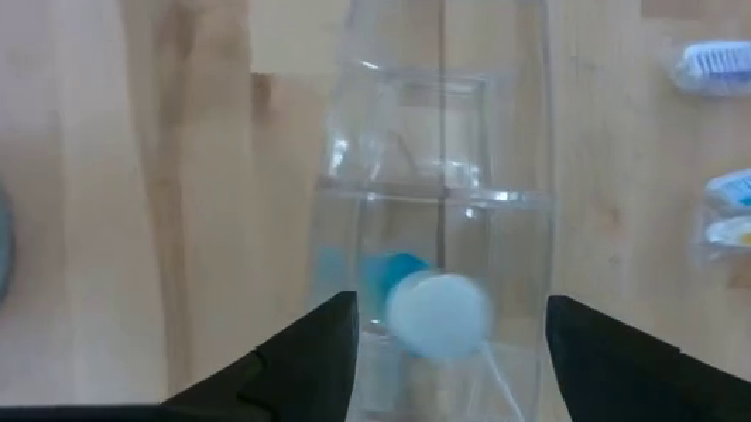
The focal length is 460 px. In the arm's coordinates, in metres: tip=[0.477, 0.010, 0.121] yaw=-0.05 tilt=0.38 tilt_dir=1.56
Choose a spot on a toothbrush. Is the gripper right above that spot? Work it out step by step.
Toothbrush: at (748, 230)
Going straight down, the gripper lands at: (438, 282)
Offset right in the image ≈ 0.132 m
Offset up in the image ≈ 0.023 m
Image right, in the arm's axes = (cos(yaw), sin(yaw)) = (cos(-0.05), sin(-0.05)) = (0.999, -0.050)
Image up, in the arm's axes = (-sin(yaw), cos(yaw)) = (0.050, 0.999)
Move = offset right × image right + offset up × image up = 0.132 × (0.999, -0.050) + 0.023 × (0.050, 0.999) = (0.133, 0.016) m
Goal = tip + move = (0.477, 0.010) + (0.133, 0.016) = (0.610, 0.026) m
Distance to move = √(0.133² + 0.016²) = 0.134 m
Lined up (within 0.02 m)? 0.134 ≥ 0.02, so no
